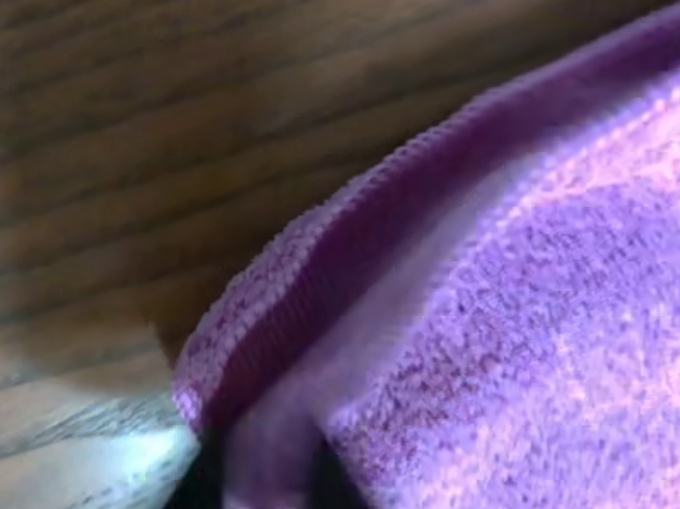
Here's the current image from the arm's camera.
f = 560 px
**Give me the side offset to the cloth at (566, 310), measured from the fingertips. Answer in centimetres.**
Right 6.4 cm

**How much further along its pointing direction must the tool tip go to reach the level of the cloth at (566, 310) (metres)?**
0.026 m

